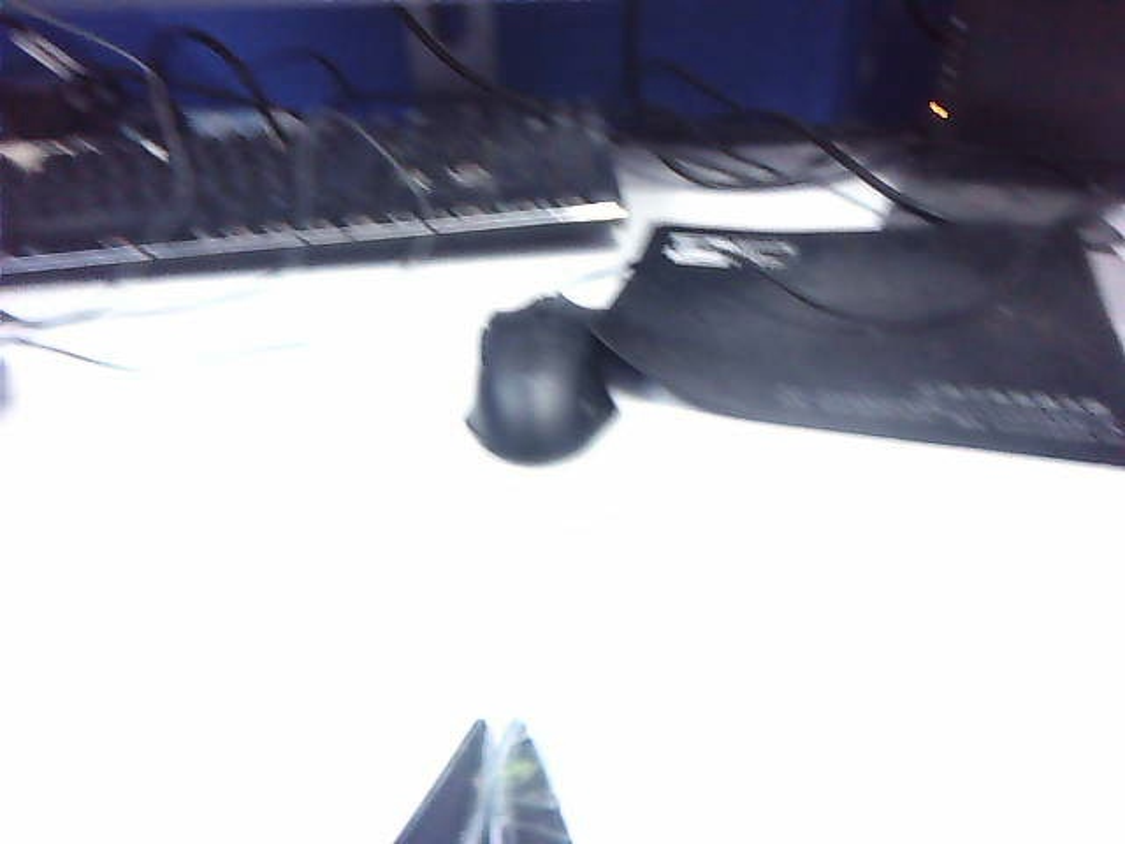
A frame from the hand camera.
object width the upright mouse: 5.5cm
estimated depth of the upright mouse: 33.6cm
